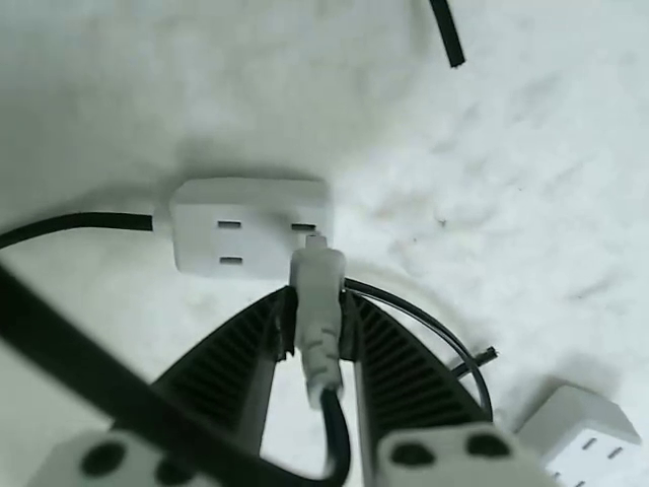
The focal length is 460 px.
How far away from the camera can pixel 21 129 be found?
0.462 ft

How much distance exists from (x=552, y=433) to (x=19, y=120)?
0.720 ft

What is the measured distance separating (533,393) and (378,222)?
10.0 centimetres

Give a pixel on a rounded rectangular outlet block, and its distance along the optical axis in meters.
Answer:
(244, 231), 0.137 meters

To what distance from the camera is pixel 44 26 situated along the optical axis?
129 millimetres

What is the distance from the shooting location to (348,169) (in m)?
0.15

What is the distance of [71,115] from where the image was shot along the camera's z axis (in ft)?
0.46

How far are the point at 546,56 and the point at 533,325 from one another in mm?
95

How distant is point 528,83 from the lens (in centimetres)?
13.7

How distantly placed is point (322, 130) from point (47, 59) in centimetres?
8.2

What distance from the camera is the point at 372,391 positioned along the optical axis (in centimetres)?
9.5

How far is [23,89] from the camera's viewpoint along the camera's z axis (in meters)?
0.14

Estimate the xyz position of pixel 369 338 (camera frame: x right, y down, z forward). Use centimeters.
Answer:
(0.9, 2.3, 11.2)

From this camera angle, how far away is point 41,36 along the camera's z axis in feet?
0.43

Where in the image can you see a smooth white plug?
[315,272]

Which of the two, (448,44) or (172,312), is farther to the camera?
(172,312)

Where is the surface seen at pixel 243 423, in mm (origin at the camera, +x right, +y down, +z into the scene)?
(-17, 35, 89)

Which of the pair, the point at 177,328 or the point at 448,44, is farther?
the point at 177,328
